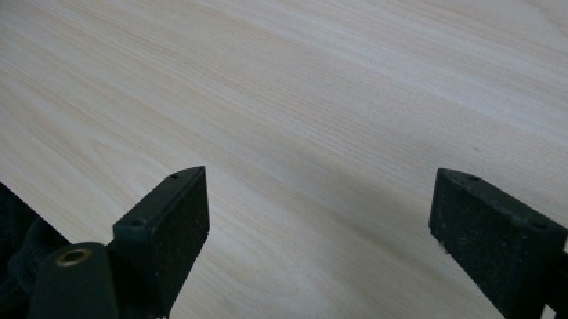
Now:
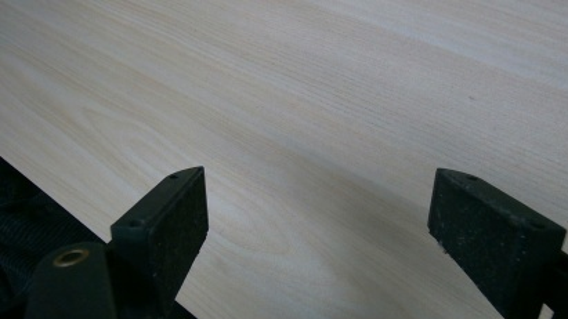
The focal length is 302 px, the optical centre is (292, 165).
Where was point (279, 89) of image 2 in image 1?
[289, 131]
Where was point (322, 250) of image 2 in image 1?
[331, 294]
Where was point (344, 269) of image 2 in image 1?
[352, 314]
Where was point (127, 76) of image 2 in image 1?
[138, 111]
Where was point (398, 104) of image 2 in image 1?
[406, 152]
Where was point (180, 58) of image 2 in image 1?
[191, 96]
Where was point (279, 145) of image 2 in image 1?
[289, 187]
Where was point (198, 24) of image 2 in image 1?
[209, 63]
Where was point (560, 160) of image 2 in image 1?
[562, 214]
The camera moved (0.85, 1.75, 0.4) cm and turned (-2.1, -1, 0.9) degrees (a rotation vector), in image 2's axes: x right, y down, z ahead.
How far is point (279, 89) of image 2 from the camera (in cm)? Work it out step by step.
Same point in image 1: (289, 131)
Lens distortion: small
Corrected for the turn = (289, 131) rotated by (2.1, 1, -0.9) degrees = (294, 120)
Disparity in y = 120 − 89 = 31 px
Pixels from centre = 120 − 165 = -45 px
Depth = (focal length × move down − pixels from centre × move ahead) / disparity = (302 × 1.75 − (-45) × 0.4) / 31 = (528.5 − (-18)) / 31 = 546.5 / 31 = 17.6 cm
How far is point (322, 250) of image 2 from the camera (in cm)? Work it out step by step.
Same point in image 1: (331, 294)
Lens distortion: small
Corrected for the turn = (331, 294) rotated by (2.1, 1, -0.9) degrees = (338, 281)
Disparity in y = 281 − 250 = 31 px
Pixels from centre = 281 − 165 = 116 px
Depth = (focal length × move down − pixels from centre × move ahead) / disparity = (302 × 1.75 − 116 × 0.4) / 31 = (528.5 − 46.4) / 31 = 482.1 / 31 = 15.6 cm
